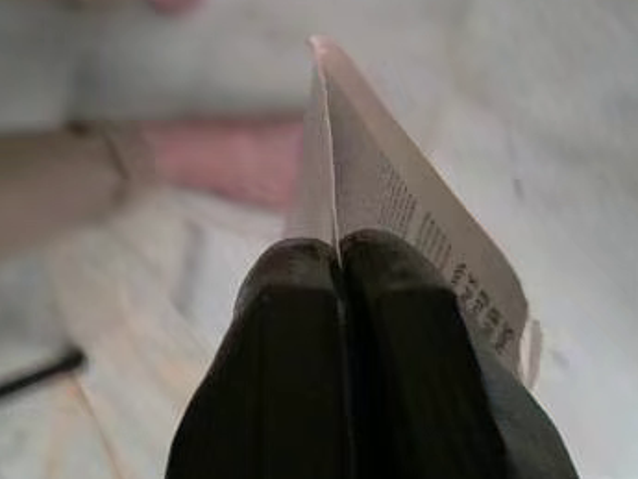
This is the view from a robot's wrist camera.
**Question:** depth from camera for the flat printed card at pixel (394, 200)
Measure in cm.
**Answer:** 14

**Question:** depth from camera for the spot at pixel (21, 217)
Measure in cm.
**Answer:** 51

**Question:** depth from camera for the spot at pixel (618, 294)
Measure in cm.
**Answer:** 61

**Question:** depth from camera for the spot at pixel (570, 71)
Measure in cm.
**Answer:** 61

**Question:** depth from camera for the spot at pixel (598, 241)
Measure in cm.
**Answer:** 61

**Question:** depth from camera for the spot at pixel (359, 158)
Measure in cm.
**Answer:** 14

